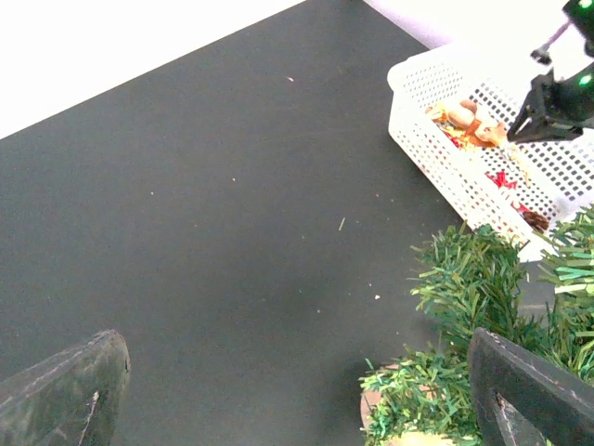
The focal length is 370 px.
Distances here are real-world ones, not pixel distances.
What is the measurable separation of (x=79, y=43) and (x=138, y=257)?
0.919ft

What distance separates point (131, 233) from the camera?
43.3 centimetres

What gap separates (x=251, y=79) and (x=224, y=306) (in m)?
0.37

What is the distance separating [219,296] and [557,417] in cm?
38.5

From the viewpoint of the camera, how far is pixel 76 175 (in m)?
0.45

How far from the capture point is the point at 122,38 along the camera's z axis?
1.602 feet

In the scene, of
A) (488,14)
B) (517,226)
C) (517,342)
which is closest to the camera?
(517,342)

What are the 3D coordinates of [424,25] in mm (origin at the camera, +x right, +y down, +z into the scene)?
(276, -436, 787)

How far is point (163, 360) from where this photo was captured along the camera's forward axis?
0.38m

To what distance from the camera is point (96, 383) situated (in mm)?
80

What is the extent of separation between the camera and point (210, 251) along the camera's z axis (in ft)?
1.45

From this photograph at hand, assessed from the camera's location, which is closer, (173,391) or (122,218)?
(173,391)

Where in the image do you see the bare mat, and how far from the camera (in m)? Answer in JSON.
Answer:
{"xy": [295, 339], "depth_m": 0.414}

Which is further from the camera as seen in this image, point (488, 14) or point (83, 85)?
point (488, 14)

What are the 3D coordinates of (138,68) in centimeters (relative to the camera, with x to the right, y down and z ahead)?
(-24.0, -23.6, 54.2)

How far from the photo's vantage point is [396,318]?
45.0cm

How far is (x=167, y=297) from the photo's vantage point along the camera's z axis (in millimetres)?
408

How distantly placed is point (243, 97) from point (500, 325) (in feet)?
1.58
